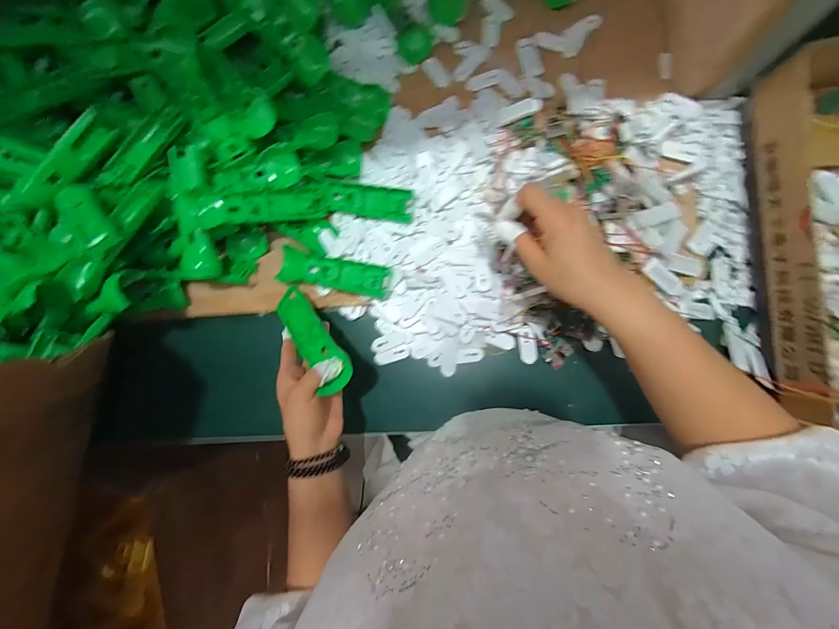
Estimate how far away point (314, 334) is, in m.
0.42
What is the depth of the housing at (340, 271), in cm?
49.9
